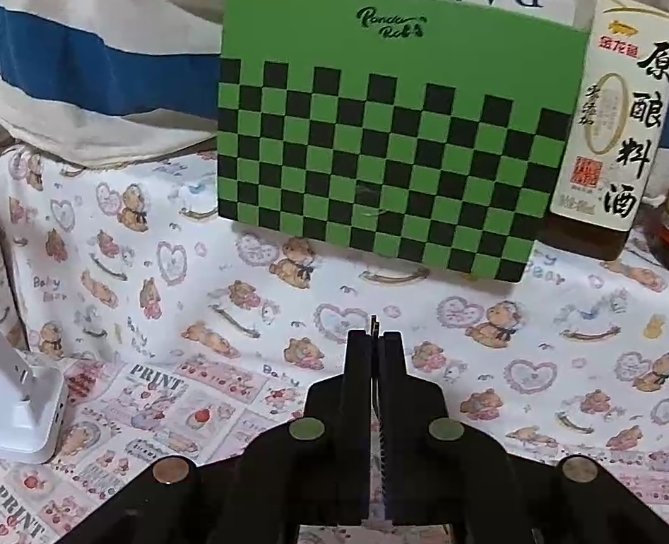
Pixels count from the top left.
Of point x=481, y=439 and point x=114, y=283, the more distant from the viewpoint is point x=114, y=283.
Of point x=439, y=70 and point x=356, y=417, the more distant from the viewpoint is point x=439, y=70.
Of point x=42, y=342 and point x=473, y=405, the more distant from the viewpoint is point x=42, y=342.
